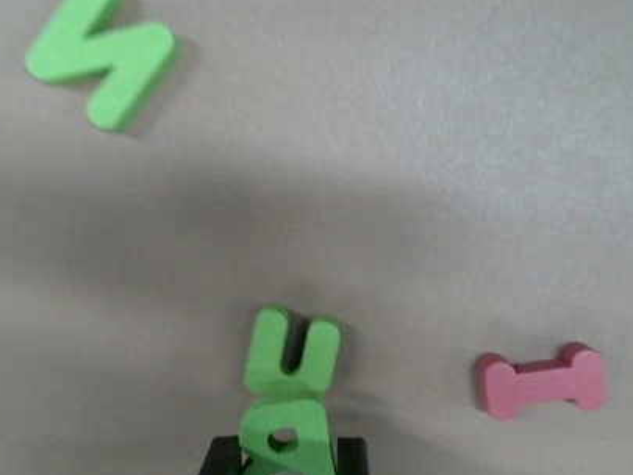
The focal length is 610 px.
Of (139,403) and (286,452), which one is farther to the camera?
(139,403)

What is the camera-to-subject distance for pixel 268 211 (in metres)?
0.17

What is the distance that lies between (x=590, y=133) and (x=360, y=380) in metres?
0.09

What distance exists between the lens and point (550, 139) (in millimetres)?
160

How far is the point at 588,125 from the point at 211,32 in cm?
10.3

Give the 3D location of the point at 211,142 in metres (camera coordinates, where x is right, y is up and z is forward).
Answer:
(-0.028, 0.026, 0.165)

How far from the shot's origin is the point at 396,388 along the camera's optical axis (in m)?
0.17

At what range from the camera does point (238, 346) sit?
17.1cm

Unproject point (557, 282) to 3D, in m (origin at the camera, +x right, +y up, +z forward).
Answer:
(0.066, -0.012, 0.163)

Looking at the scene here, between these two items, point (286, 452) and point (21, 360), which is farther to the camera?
point (21, 360)

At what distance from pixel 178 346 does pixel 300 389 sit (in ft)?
0.12

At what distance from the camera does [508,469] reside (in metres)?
0.17

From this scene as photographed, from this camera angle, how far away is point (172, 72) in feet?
0.54

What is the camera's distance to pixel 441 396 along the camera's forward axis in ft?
0.55

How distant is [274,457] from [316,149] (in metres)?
0.08

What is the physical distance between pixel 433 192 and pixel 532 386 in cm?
5.8

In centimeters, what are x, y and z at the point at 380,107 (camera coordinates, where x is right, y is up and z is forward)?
(1.7, 3.5, 16.1)

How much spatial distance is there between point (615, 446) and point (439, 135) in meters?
0.10

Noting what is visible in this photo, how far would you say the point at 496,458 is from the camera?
169 millimetres

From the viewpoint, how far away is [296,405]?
0.485 ft
